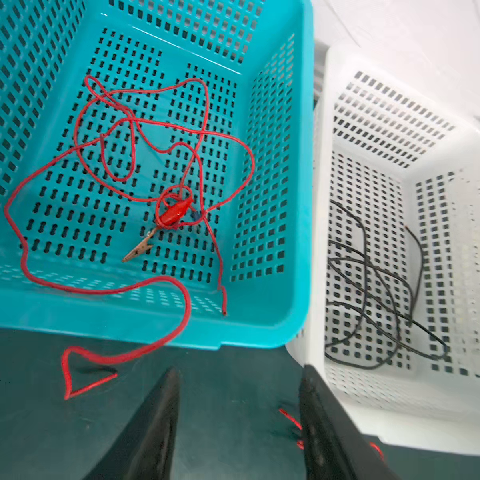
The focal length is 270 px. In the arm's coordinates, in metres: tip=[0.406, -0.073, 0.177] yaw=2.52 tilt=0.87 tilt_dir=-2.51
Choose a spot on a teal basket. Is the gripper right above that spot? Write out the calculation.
Teal basket: pixel (274, 324)
Going straight down, the gripper lands at: (169, 356)
Error right in the picture ≈ 0.052 m
Error up in the picture ≈ 0.022 m
Picture right, in the arm's axes = (cos(yaw), sin(yaw)) = (cos(2.52), sin(2.52)) = (-0.813, 0.582)
Picture up, in the arm's axes = (-sin(yaw), cos(yaw)) = (-0.582, -0.813)
Move = error right × picture right + error up × picture up = 0.052 × (-0.813, 0.582) + 0.022 × (-0.582, -0.813) = (-0.055, 0.012) m
Goal = tip + move = (0.406, -0.073) + (-0.055, 0.012) = (0.351, -0.061) m
Length of the move = √((-0.055)² + 0.012²) = 0.056 m
Lined up (within 0.02 m)? 0.056 ≥ 0.02, so no
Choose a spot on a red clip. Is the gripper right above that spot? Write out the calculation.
Red clip: pixel (175, 212)
Going straight down, the gripper lands at: (169, 356)
Error right in the picture ≈ -0.007 m, ignoring height (the point only appears right of the landing spot because of the viewpoint)
Error up in the picture ≈ 0.123 m
Picture right, in the arm's axes = (cos(yaw), sin(yaw)) = (cos(2.52), sin(2.52)) = (-0.813, 0.582)
Picture up, in the arm's axes = (-sin(yaw), cos(yaw)) = (-0.582, -0.813)
Move = error right × picture right + error up × picture up = -0.007 × (-0.813, 0.582) + 0.123 × (-0.582, -0.813) = (-0.066, -0.104) m
Goal = tip + move = (0.406, -0.073) + (-0.066, -0.104) = (0.340, -0.177) m
Length of the move = √((-0.066)² + (-0.104)²) = 0.123 m
Lined up (within 0.02 m)? 0.123 ≥ 0.02, so no
